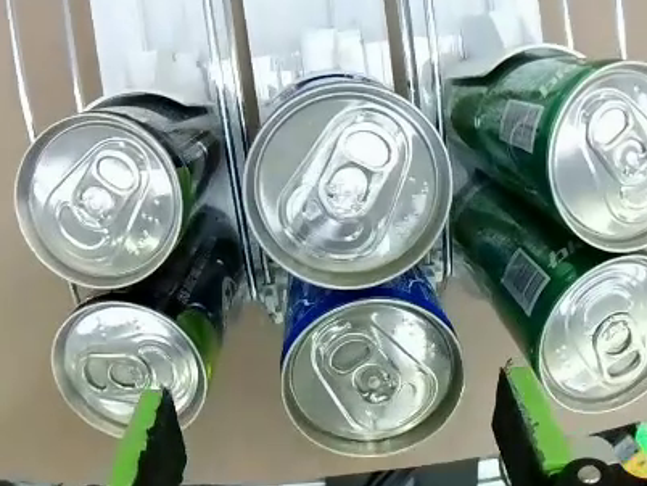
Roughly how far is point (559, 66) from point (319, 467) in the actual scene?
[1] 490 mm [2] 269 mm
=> [2]
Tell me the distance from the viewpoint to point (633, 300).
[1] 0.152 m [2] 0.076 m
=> [1]
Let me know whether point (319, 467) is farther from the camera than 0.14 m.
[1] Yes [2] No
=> [1]
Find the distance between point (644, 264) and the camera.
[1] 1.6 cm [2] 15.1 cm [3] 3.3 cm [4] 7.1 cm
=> [2]
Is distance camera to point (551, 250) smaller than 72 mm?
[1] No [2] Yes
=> [1]
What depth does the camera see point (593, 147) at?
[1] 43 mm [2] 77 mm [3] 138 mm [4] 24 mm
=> [3]
